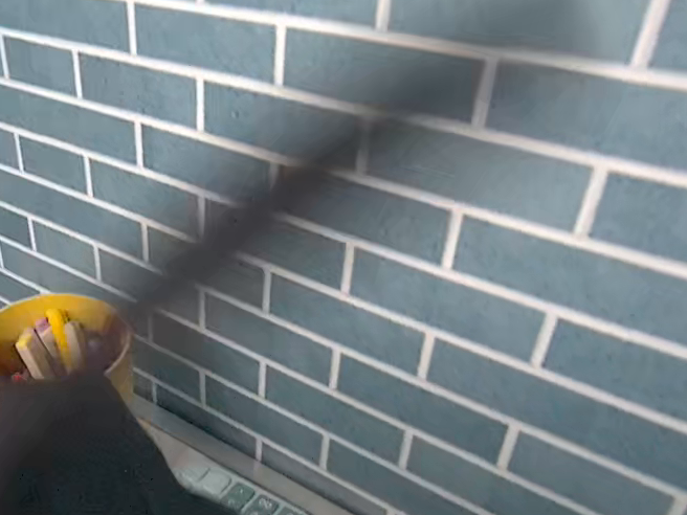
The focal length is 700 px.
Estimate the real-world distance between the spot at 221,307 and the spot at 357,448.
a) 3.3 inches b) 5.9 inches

b

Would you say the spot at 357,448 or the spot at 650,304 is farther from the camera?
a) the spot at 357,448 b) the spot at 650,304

a

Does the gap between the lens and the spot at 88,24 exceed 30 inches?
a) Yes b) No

b

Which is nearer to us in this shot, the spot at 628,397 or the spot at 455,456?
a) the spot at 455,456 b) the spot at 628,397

b

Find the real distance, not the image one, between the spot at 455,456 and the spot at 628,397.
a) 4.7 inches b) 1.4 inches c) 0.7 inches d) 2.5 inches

a

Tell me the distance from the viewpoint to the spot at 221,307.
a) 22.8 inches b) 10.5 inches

a

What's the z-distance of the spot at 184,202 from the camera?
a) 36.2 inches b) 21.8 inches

b

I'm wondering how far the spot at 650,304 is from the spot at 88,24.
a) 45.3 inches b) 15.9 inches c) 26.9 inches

b

